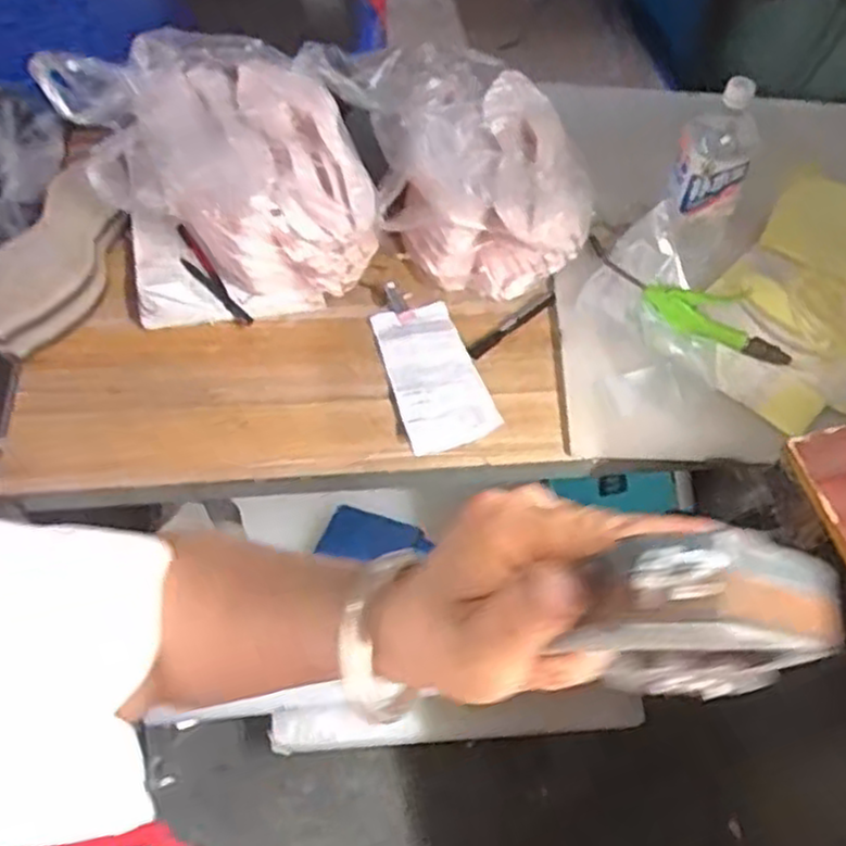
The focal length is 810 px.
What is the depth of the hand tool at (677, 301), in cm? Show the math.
Edge pixels: (605, 266), (790, 356)
Actual size across the view: about 24.3 cm
Size in the image = sqrt((790 - 605)^2 + (356 - 266)^2) = 206 px
Distance from the camera = focal length * actual size / size in the image = 810 * 24.3 / 206 = 95.5 cm
